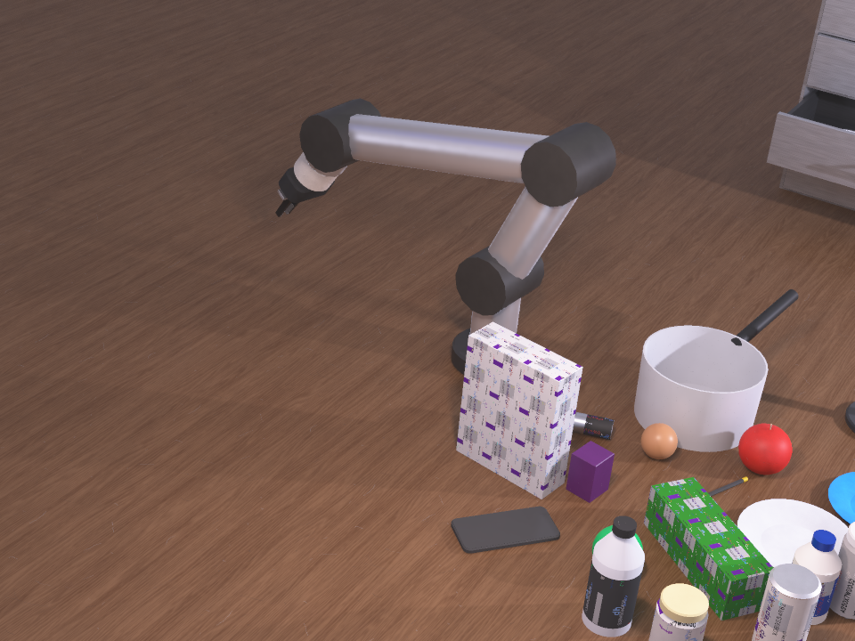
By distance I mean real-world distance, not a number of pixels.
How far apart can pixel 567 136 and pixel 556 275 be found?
0.611 meters

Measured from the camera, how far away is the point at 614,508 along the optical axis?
204.3cm

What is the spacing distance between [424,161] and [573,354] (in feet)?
1.455

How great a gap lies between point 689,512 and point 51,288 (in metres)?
1.214

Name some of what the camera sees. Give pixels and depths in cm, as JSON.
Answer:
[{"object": "jar", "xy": [679, 614], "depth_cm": 172.2}, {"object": "battery", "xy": [593, 425], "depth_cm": 217.7}]

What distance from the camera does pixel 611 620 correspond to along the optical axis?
5.890ft

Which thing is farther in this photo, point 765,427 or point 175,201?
point 175,201

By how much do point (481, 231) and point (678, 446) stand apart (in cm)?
76.1

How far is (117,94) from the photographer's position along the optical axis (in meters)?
3.233

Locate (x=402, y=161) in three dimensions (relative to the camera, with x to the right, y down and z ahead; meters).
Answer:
(-0.042, -0.263, 2.272)

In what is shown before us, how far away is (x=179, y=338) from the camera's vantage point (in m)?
2.350

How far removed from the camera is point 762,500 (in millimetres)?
2051

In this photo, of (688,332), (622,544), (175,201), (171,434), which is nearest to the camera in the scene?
(622,544)

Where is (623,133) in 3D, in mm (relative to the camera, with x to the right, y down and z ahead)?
(466, -443, 3262)

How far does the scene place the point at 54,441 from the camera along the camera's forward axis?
2.080 meters

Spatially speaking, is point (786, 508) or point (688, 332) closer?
point (786, 508)

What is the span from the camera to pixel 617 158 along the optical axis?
3140 mm

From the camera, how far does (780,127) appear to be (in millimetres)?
2810
